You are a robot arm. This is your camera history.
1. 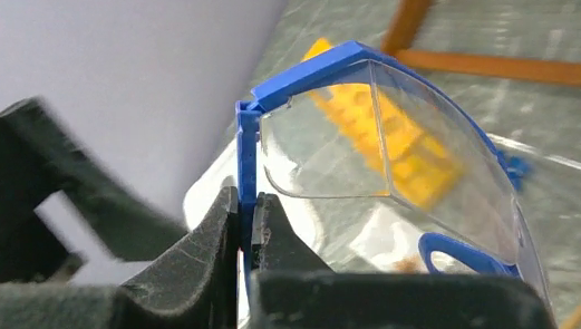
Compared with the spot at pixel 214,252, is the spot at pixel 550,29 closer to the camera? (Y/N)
N.
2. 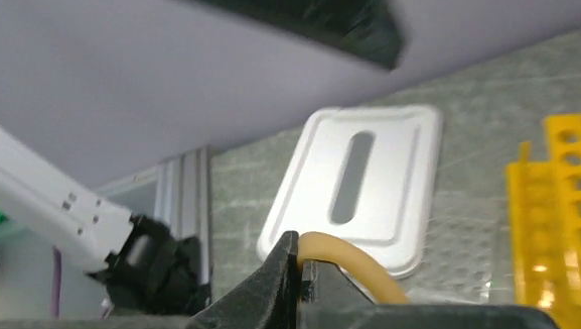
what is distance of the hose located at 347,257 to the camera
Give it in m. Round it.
0.12
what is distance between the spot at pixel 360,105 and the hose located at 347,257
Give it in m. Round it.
0.64
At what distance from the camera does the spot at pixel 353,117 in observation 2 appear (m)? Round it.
0.69
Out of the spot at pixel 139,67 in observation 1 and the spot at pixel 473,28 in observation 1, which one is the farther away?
spot at pixel 139,67 in observation 1
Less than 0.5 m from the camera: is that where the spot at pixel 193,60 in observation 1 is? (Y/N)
N.
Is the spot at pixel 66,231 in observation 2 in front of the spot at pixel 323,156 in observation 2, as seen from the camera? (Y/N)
Y.
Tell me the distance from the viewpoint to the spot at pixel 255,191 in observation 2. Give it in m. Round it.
0.67
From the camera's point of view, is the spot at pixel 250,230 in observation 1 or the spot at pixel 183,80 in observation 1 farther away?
spot at pixel 183,80 in observation 1
